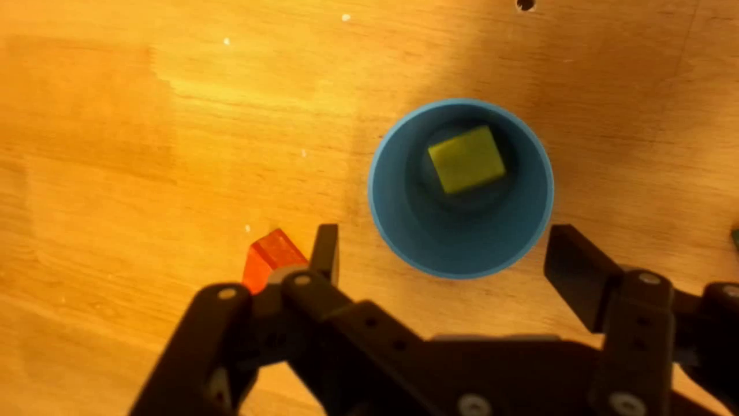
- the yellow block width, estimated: 3.7 cm
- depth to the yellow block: 24.3 cm
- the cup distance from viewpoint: 21.3 cm
